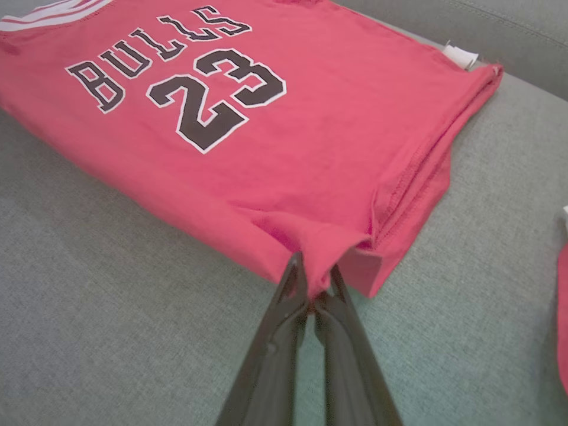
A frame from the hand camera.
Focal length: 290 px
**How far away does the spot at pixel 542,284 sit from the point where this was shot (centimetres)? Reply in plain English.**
Looking through the camera, the spot at pixel 542,284 is about 15.6 cm away.

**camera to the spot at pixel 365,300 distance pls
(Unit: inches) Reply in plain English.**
From the lens, the spot at pixel 365,300 is about 6.2 in away.

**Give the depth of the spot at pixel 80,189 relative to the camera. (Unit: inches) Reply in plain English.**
In camera coordinates, the spot at pixel 80,189 has a depth of 8.1 in.

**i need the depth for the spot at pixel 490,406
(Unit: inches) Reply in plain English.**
The spot at pixel 490,406 is at a depth of 5.1 in.

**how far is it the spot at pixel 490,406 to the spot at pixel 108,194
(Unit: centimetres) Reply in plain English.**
The direct distance between the spot at pixel 490,406 and the spot at pixel 108,194 works out to 25.6 cm.

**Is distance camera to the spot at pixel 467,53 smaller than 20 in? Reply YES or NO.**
YES

